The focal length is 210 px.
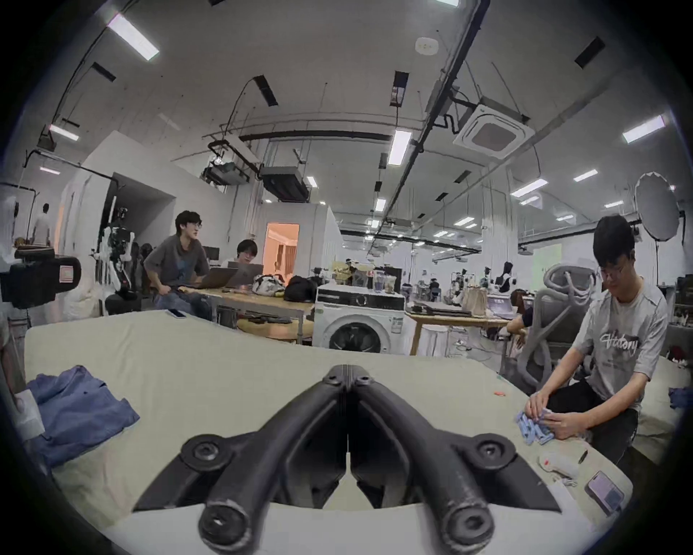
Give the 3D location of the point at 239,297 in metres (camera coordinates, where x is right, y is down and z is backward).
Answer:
(-0.700, 0.127, -1.218)

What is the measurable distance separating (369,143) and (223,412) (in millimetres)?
7140

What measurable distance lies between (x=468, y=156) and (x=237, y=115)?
727.5 centimetres

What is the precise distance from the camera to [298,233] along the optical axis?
6.290 meters

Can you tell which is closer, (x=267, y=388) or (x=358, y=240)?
(x=267, y=388)

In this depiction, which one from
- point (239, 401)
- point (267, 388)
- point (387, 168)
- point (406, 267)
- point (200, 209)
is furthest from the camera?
point (406, 267)

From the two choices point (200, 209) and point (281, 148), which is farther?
point (281, 148)

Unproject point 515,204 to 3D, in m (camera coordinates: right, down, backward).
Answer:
(5.692, -2.448, -5.055)

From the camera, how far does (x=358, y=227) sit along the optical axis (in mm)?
8713

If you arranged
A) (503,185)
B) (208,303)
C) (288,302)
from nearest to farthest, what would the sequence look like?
1. (288,302)
2. (208,303)
3. (503,185)

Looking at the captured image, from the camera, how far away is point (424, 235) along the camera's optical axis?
8549 millimetres

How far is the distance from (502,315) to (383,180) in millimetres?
7898

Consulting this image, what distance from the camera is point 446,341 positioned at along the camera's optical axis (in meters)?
2.158

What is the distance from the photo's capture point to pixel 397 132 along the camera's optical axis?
2831 millimetres

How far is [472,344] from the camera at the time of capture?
3.036 m

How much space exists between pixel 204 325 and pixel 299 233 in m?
5.600

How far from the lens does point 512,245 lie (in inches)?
199.67

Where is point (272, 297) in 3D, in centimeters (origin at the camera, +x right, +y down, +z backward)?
(-51.4, 13.6, -136.7)

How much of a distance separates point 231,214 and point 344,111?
4483 millimetres

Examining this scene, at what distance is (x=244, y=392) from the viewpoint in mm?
497

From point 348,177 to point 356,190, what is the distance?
71.6cm

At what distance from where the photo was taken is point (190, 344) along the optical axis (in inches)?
27.53

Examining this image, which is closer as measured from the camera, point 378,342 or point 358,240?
point 378,342
